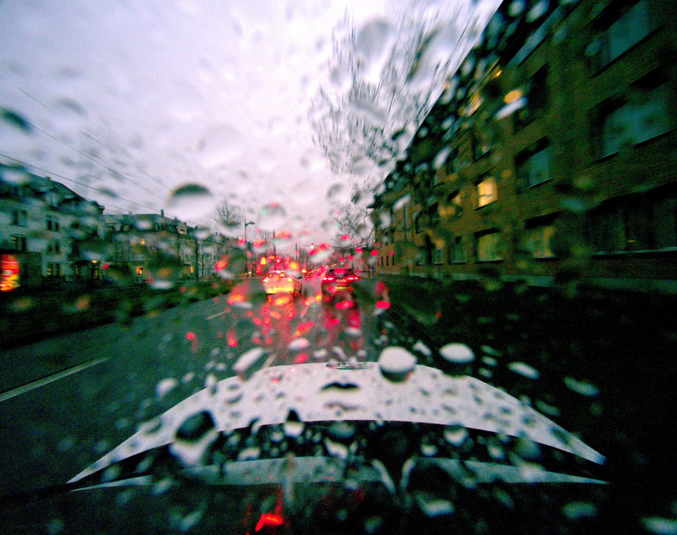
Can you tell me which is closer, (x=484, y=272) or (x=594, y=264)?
(x=594, y=264)

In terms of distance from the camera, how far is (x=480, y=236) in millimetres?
17129

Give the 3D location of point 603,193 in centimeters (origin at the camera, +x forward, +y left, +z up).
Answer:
(923, -947, 261)

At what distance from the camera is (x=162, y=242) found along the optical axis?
62993 millimetres

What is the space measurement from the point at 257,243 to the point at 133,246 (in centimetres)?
4878

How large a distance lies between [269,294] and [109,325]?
637 centimetres

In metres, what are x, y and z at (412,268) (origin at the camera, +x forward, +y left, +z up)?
(30.08, -8.16, -0.33)

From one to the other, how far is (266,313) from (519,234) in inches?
553

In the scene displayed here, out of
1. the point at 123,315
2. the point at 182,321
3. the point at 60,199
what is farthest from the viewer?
the point at 60,199

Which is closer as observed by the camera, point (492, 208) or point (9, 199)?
point (492, 208)

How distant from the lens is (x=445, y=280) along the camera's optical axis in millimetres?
21182

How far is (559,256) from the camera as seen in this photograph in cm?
1144

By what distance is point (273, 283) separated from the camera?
12.9 metres

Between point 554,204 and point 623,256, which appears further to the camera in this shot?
point 554,204

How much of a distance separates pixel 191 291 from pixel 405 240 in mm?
24389

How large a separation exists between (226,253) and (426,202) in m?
17.6

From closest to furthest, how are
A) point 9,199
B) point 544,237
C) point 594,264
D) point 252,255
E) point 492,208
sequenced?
point 594,264 → point 544,237 → point 492,208 → point 9,199 → point 252,255

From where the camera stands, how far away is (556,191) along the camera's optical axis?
11.1 metres

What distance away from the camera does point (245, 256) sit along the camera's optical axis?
67571 mm

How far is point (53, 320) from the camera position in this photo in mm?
7249

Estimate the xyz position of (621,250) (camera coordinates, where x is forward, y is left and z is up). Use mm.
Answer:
(10468, -11511, 640)

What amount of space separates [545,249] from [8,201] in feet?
187

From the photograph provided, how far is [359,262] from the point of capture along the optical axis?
38.0 feet
